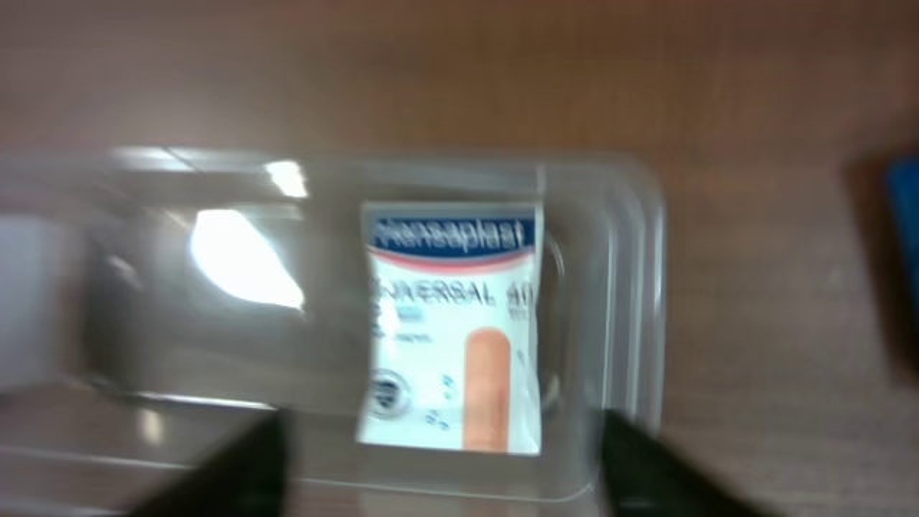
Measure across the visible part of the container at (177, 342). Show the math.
Physical size ~ 32.5 cm
Edge pixels: (76, 328), (662, 338)
Apparent size = sqrt((662 - 76)**2 + (338 - 328)**2) = 586 px
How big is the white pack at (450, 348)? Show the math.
Physical size ~ 10.7 cm
Edge pixels: (449, 448), (453, 203)
Apparent size = sqrt((453 - 449)**2 + (448 - 203)**2) = 245 px
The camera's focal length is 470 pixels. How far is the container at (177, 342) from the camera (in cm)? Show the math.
Distance from the camera = focal length * physical size / apparent size = 470 * 32.5 / 586 = 26.1 cm
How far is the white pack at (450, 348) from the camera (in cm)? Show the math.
Distance from the camera = focal length * physical size / apparent size = 470 * 10.7 / 245 = 20.5 cm
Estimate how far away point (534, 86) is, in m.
0.237
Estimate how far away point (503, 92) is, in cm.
23.9
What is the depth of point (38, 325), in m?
0.271
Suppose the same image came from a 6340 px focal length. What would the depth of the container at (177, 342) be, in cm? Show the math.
Distance from the camera = focal length * physical size / apparent size = 6340 * 32.5 / 586 = 351.6 cm
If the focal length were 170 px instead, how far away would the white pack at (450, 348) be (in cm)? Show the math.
Distance from the camera = focal length * physical size / apparent size = 170 * 10.7 / 245 = 7.4 cm
